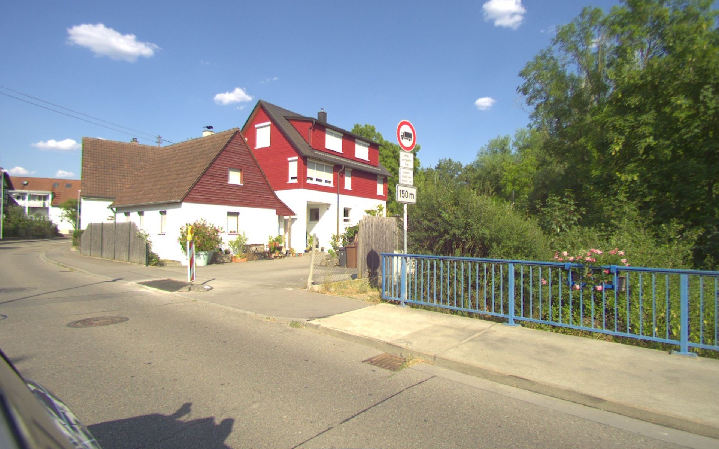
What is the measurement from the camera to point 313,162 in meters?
25.0

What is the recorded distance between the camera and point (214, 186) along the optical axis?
19265 mm

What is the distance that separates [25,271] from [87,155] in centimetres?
2242

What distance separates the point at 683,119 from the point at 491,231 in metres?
10.2

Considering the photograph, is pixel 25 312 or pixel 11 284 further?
pixel 11 284

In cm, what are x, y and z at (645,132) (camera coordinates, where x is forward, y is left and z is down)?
(1091, -851, -258)

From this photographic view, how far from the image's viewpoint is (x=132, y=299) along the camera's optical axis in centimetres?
946

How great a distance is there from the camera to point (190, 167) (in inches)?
802

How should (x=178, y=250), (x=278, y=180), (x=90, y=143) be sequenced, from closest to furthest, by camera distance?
(x=178, y=250) < (x=278, y=180) < (x=90, y=143)

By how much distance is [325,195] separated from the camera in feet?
85.7

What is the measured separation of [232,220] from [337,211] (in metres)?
8.81

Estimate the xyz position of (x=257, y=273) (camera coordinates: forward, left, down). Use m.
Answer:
(15.59, 4.04, 2.05)

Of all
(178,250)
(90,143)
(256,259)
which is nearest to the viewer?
(178,250)

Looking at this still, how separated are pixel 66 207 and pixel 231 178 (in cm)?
7169

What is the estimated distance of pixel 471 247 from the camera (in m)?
7.55

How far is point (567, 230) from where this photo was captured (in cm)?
993

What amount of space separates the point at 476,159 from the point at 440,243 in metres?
46.9

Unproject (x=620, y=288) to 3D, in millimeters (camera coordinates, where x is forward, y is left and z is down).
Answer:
(4891, -3489, 833)

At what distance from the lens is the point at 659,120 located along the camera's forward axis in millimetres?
11136

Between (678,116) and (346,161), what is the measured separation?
19797mm

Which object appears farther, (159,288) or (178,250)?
(178,250)

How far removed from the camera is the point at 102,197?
3246 cm

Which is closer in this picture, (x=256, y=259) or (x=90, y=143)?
(x=256, y=259)
